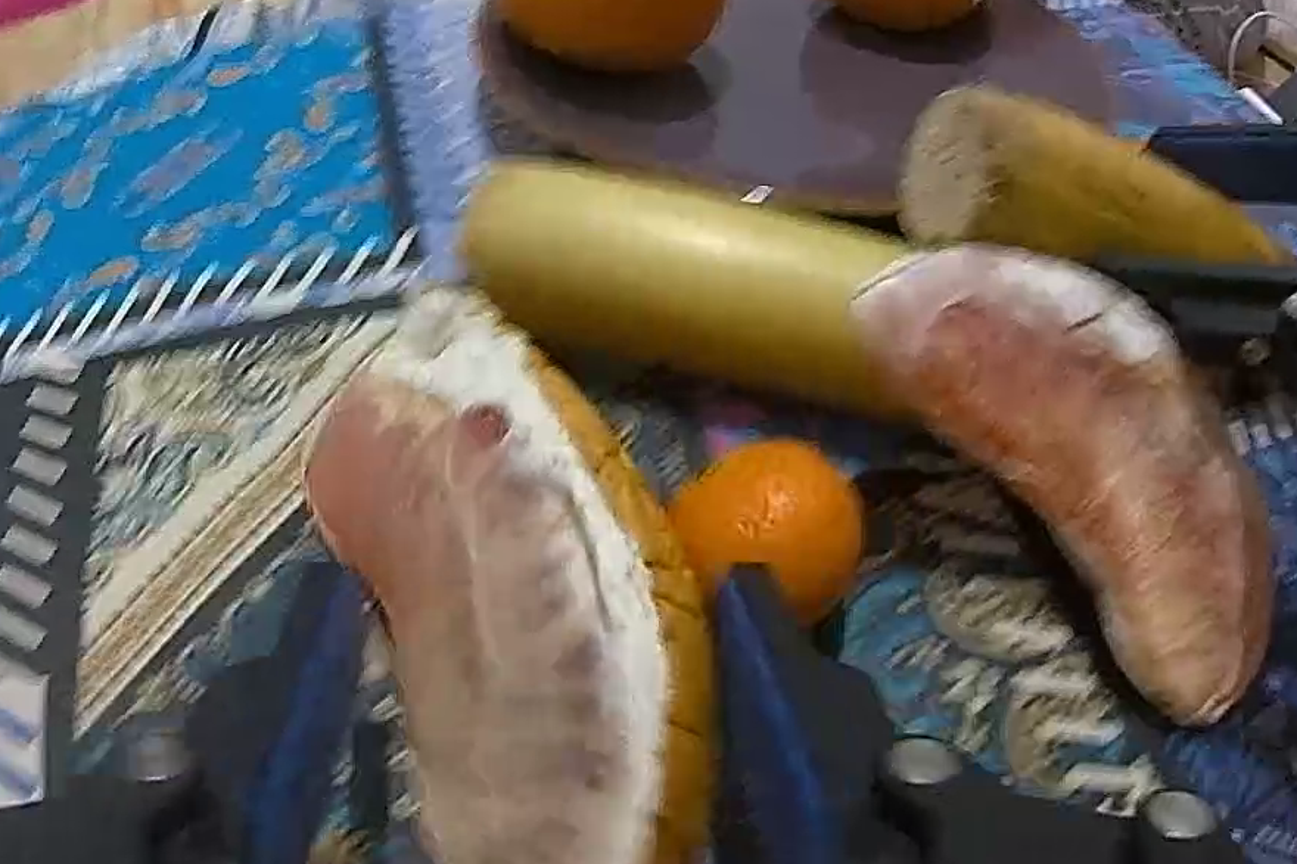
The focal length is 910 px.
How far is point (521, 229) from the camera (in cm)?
17.9
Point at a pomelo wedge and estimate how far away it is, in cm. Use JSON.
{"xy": [510, 673], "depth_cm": 9.9}
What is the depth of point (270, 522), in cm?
16.7
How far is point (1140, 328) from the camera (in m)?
0.134
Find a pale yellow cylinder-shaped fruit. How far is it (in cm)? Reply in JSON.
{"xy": [669, 277], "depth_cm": 17.0}
